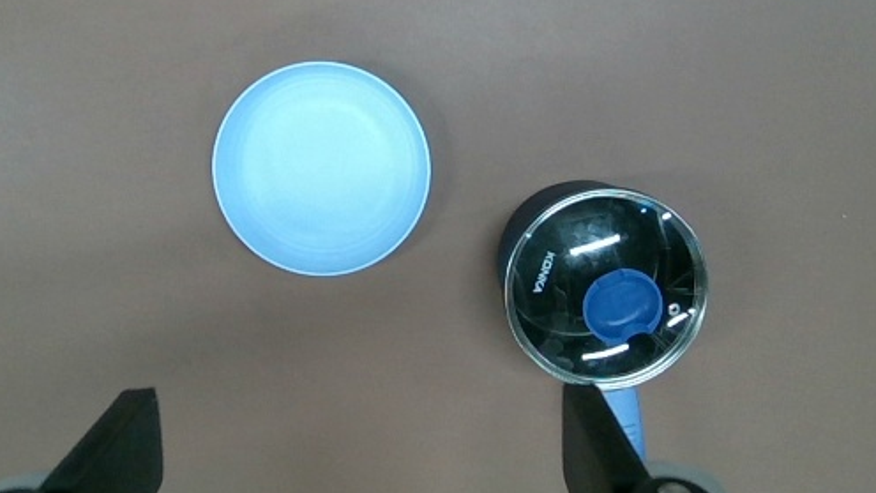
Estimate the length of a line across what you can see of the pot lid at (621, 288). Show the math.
Actual span ≈ 17.1 cm
Opposite edges: (505, 284), (705, 291)
Apparent span = √((705 − 505)² + (291 − 284)²) = 200 px
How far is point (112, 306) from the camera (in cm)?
66.2
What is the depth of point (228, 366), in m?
0.668
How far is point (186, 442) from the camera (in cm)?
67.5
